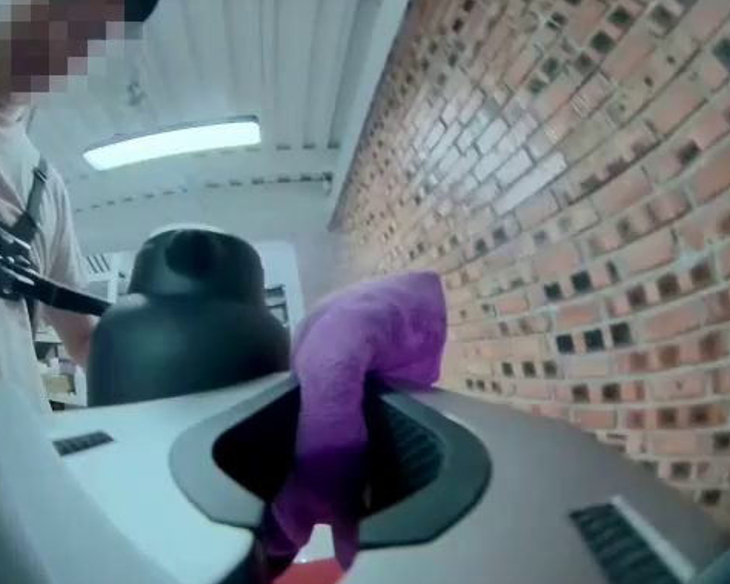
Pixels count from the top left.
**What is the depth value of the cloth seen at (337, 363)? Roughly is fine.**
About 4 inches.

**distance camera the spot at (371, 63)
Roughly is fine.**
About 36 inches.

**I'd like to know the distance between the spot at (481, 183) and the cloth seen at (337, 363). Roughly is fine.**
About 28 inches.

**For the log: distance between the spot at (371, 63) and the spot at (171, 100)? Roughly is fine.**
About 54 inches.

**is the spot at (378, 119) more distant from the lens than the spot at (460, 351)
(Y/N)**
Y.

